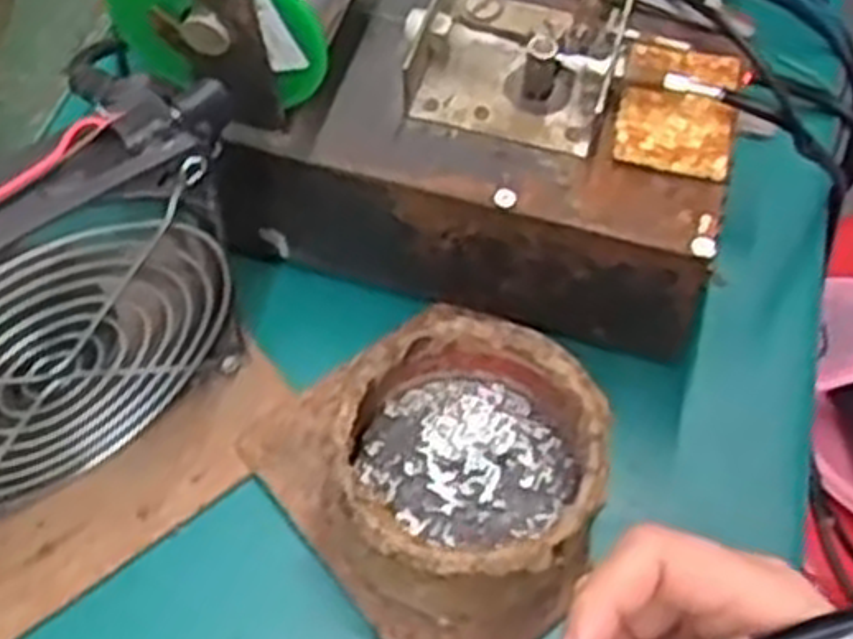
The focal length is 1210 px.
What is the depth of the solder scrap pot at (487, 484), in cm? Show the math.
Edge pixels: (448, 307), (448, 622)
Real span: about 9.8 cm
Span in pixels = 622 - 307 = 315 px
Distance from the camera = focal length * real span / span in pixels = 1210 * 9.8 / 315 = 37.6 cm
